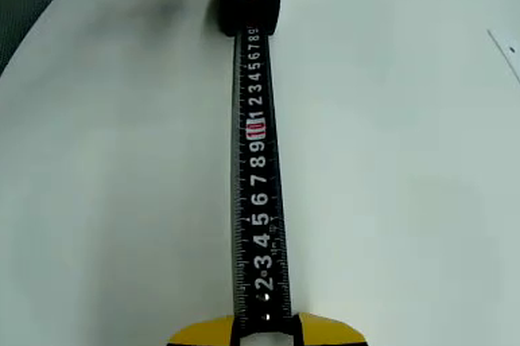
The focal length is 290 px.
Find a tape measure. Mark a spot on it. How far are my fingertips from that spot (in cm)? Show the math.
Where the fingertips would meet: at (280, 311), depth: about 12.5 cm
Tape measure: at (262, 286), depth: about 11.5 cm
Forward = object depth - fingertip depth = 11.5 - 12.5 = -1.0 cm
Right of the fingertips: about -0.8 cm
Down from the fingertips: about -1.8 cm
Distance = sqrt(forward^2 + right^2 + down^2) = sqrt((-1.0)^2 + (-0.8)^2 + (-1.8)^2) = 2.2 cm
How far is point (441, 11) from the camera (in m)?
0.225
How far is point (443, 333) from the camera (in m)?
0.118
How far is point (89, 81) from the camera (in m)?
0.183
